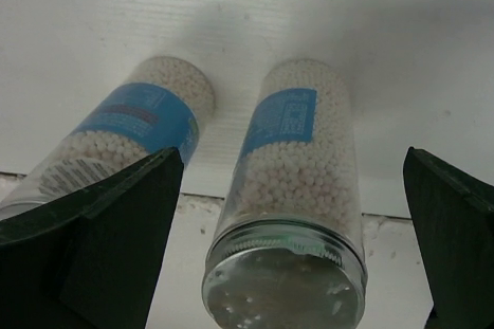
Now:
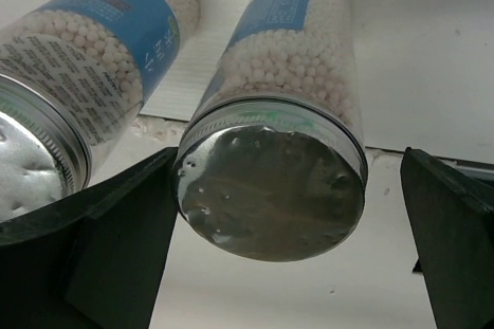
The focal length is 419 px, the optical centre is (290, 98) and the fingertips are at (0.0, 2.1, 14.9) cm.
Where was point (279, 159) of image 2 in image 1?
[294, 274]
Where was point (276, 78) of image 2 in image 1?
[289, 185]
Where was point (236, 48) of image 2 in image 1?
[254, 156]
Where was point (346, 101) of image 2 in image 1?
[348, 204]
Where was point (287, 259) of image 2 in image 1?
out of view
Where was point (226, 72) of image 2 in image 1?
[246, 177]
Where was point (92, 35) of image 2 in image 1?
[128, 152]
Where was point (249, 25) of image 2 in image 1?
[264, 132]
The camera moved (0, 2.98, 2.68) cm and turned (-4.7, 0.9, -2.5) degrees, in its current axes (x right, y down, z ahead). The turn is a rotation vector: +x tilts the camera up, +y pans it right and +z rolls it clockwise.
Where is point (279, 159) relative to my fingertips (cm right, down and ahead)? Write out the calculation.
Match in image 1: (294, 274)
Lens distortion: small
With the camera's turn undone = (294, 274) rotated by (4.7, -0.9, 2.5) degrees = (281, 235)
Parallax in y = 235 − 159 = 76 px
Pixels from centre = 235 − 98 = 137 px
Depth = (focal length × move down − pixels from centre × move ahead) ÷ parallax = (419 × 2.98 − 137 × 2.68) ÷ 76 = (1248.62 − 367.16) ÷ 76 = 881.46 ÷ 76 = 11.6 cm
Right of the camera = (x − centre x) × depth ÷ focal length = (279 − 290) × 11.6 ÷ 419 = -0.3 cm
Down from the camera = (y − centre y) × depth ÷ focal length = (159 − 98) × 11.6 ÷ 419 = 1.7 cm
Offset = (right, down, depth) − fingertips = (-0.3, 1.7, 11.6) − (0.0, 2.1, 14.9) = (-0.3, -0.4, -3.3) cm
Between the fingers? no
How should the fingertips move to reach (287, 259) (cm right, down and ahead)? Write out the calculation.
Match in image 1: out of view, so can't triangulate
Depth by eye ≈ 13.0 cm
Right of the camera = (x − centre x) × depth ÷ focal length = (287 − 290) × 13.0 ÷ 419 = -0.1 cm
Down from the camera = (y − centre y) × depth ÷ focal length = (259 − 98) × 13.0 ÷ 419 = 5.0 cm
Offset = (right, down, depth) − fingertips = (-0.1, 5.0, 13.0) − (0.0, 2.1, 14.9) = (-0.1, 2.9, -1.9) cm
Between the fingers? maybe
